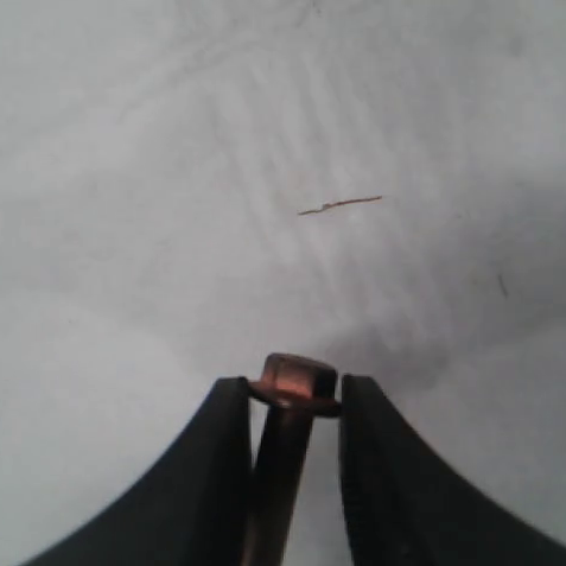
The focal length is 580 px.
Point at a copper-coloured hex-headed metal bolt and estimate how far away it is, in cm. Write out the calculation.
Position in the image: (296, 385)
Edge pixels: (288, 528), (296, 356)
Size in the image = √((296 − 288)² + (528 − 356)²) = 172 px
Physical size ≈ 3.2 cm
Distance = focal length × physical size / size in the image = 580 × 3.2 / 172 = 10.8 cm
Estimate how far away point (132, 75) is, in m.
0.15
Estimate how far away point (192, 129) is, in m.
0.15
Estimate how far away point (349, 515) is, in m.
0.11
